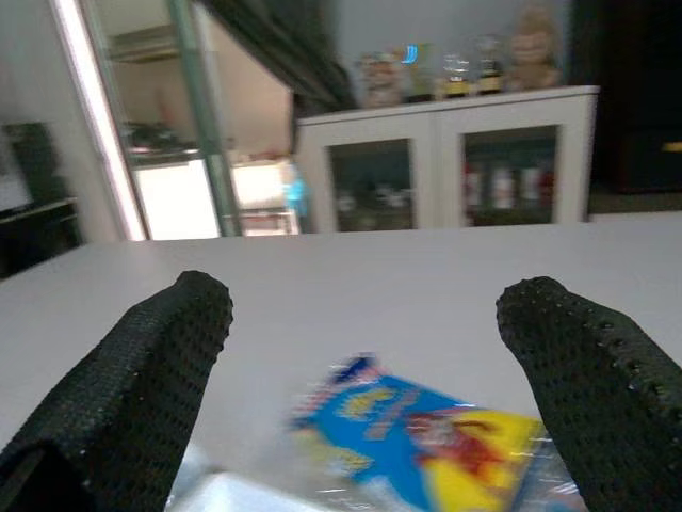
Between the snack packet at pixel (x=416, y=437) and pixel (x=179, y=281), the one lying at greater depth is the snack packet at pixel (x=416, y=437).
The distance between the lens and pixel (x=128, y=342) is 6.8 cm.
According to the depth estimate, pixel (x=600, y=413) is 6.9 cm from the camera.
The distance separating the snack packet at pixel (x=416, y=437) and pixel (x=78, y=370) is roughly 21.9 cm.
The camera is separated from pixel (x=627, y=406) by 6.3 cm.
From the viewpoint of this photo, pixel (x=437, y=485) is 22.0 cm away.
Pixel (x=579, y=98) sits 94.2 cm from the camera.
